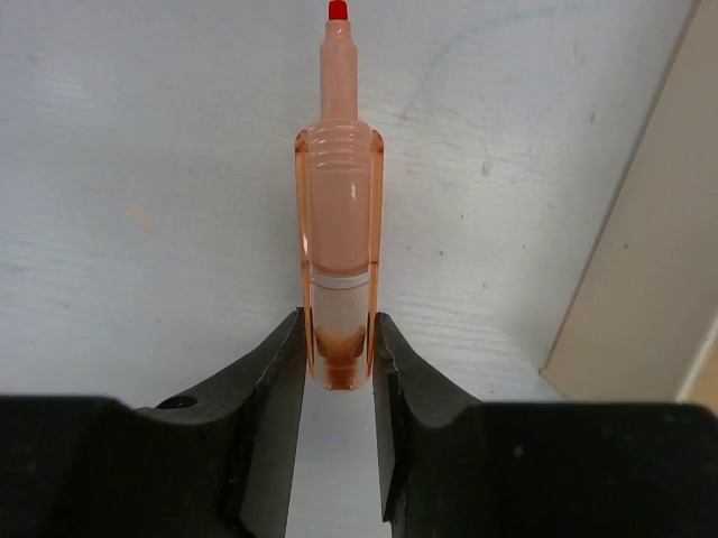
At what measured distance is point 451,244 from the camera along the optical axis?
184 millimetres

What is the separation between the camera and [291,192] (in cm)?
17.7

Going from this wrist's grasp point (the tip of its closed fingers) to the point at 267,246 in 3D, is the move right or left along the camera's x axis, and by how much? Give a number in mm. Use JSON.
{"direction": "left", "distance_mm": 31}

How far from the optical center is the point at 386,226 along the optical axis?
181mm

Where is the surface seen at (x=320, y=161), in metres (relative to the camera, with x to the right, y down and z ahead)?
(-0.011, -0.033, 0.127)

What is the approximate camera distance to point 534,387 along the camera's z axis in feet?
0.648

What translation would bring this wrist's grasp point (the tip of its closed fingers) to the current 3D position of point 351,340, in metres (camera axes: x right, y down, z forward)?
(0.004, 0.004, -0.011)

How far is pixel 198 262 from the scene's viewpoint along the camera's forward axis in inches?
7.13

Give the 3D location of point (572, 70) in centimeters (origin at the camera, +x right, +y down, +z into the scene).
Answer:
(8.5, -8.2, 17.3)

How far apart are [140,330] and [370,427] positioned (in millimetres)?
109

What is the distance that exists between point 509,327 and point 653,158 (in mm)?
87

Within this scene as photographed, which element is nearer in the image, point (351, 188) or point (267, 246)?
point (351, 188)

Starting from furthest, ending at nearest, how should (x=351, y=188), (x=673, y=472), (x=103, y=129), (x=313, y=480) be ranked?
1. (x=313, y=480)
2. (x=103, y=129)
3. (x=351, y=188)
4. (x=673, y=472)

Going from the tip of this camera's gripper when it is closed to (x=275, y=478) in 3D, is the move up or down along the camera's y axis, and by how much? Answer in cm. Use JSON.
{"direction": "down", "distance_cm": 2.5}

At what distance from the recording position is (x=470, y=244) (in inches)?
7.25

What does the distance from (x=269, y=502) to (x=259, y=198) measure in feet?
0.398

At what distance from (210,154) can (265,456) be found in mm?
131

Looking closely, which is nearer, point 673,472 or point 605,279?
point 673,472

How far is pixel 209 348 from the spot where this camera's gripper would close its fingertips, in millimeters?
71

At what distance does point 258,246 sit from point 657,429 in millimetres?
163

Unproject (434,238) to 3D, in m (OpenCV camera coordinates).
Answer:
(0.031, -0.016, 0.183)

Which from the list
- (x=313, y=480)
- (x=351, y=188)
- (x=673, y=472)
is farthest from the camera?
(x=313, y=480)

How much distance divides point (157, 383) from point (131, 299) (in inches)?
1.52

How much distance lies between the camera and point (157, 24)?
0.163m

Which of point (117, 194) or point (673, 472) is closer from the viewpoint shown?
point (673, 472)

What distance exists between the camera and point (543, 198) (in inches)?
7.15

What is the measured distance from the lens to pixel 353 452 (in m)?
0.200
